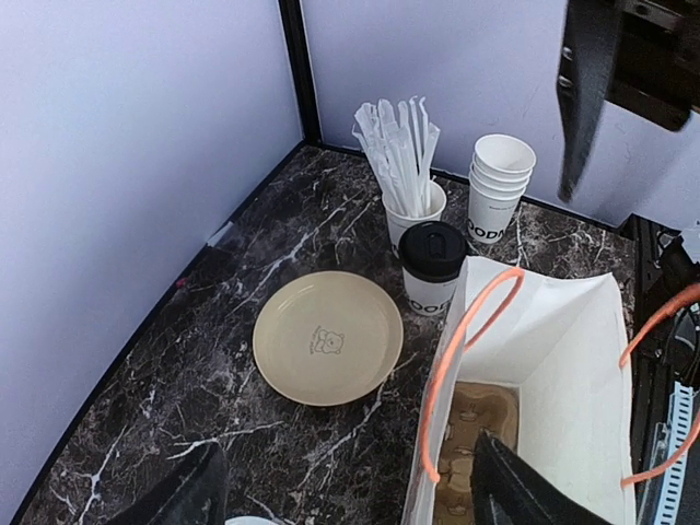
If a grasp were aimed at the exact centre of this view, on which side of the gripper would the bag at pixel column 555, row 345 be, left or right?
Answer: right
Were the bag at pixel column 555, row 345 exchanged with an item placed at the very middle of the picture, in which direction, left or right, would the bag at pixel column 555, row 345 be carried?
Answer: left
